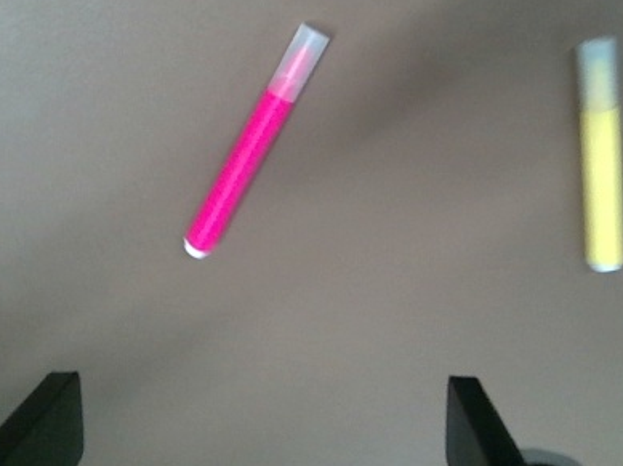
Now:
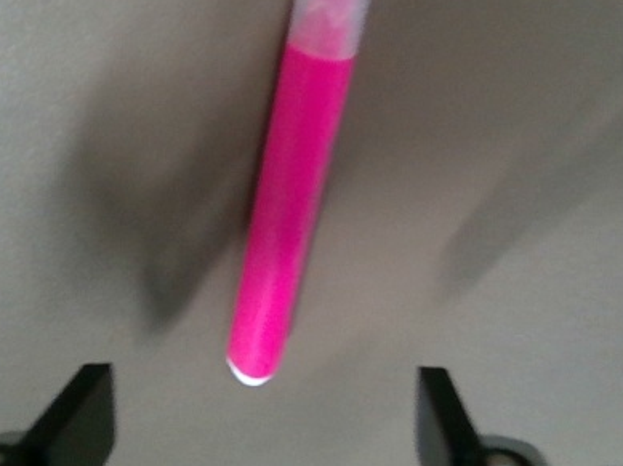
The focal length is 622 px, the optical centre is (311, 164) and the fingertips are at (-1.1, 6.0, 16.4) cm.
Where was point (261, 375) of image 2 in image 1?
[206, 249]
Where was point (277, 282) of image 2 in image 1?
[230, 194]
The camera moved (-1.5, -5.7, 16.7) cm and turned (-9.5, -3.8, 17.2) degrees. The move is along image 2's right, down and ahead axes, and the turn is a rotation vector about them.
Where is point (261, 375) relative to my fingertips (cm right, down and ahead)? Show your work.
Same point in image 1: (206, 249)
Lens distortion: small
Corrected for the turn = (206, 249) rotated by (9.5, 3.8, -17.2) degrees = (262, 167)
Disparity in y = 167 - 375 = -208 px
Pixels from centre = 167 - 164 = 3 px
Depth = (focal length * move down - pixels from centre * move ahead) / disparity = (622 * (-5.7) - 3 * 16.7) / (-208) = (-3545.4 - 50.1) / (-208) = -3595.5 / (-208) = 17.3 cm
Right of the camera = (x - centre x) * depth / focal length = (261 - 311) * 17.3 / 622 = -1.4 cm
Down from the camera = (y - centre y) * depth / focal length = (375 - 164) * 17.3 / 622 = 5.9 cm
From the fingertips = (right, down, depth) - fingertips = (-1.4, 5.9, 17.3) - (-1.1, 6.0, 16.4) = (-0.3, -0.1, 0.9) cm
Between the fingers? maybe
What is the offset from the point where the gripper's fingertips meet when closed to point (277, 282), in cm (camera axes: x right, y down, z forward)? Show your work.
Same point in image 1: (230, 194)
Lens distortion: small
Corrected for the turn = (230, 194) rotated by (9.5, 3.8, -17.2) degrees = (268, 109)
Disparity in y = 109 - 282 = -173 px
Pixels from centre = 109 - 164 = -55 px
Depth = (focal length * move down - pixels from centre * move ahead) / disparity = (622 * (-5.7) - (-55) * 16.7) / (-173) = (-3545.4 - (-918.5)) / (-173) = -2626.9 / (-173) = 15.2 cm
Right of the camera = (x - centre x) * depth / focal length = (277 - 311) * 15.2 / 622 = -0.8 cm
Down from the camera = (y - centre y) * depth / focal length = (282 - 164) * 15.2 / 622 = 2.9 cm
From the fingertips = (right, down, depth) - fingertips = (-0.8, 2.9, 15.2) - (-1.1, 6.0, 16.4) = (0.3, -3.1, -1.2) cm
Between the fingers? no
